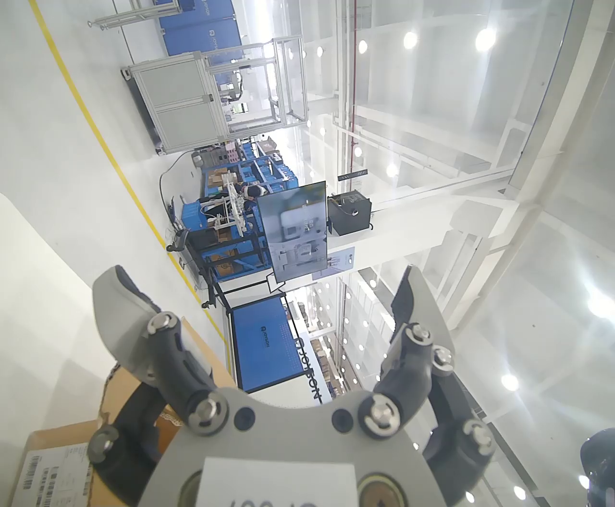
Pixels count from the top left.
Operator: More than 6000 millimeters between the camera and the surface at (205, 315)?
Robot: no
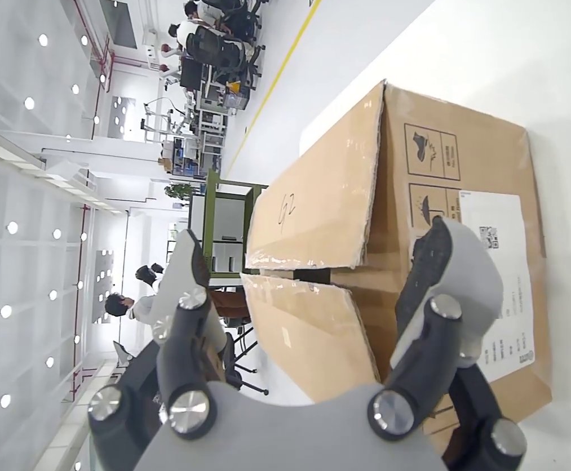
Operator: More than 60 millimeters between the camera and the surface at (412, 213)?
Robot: yes
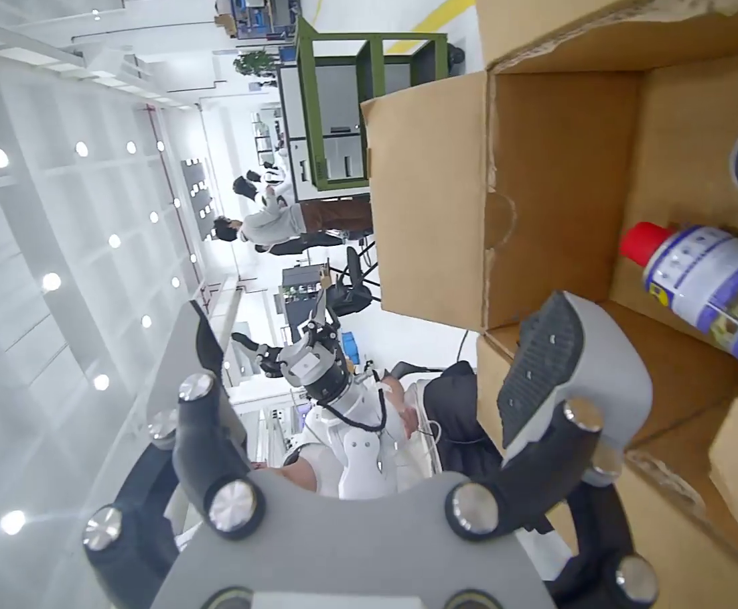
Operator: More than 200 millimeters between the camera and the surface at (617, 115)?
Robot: yes
